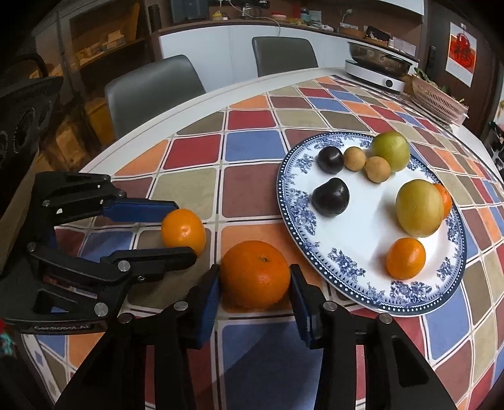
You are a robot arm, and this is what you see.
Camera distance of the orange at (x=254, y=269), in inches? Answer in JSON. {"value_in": 3.8}
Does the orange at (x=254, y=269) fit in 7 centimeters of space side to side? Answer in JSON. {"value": true}
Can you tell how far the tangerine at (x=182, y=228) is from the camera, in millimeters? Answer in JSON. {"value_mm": 123}
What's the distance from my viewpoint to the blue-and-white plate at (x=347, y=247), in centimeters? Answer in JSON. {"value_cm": 13.2}
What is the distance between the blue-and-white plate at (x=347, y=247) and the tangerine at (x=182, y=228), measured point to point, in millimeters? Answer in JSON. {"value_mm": 117}
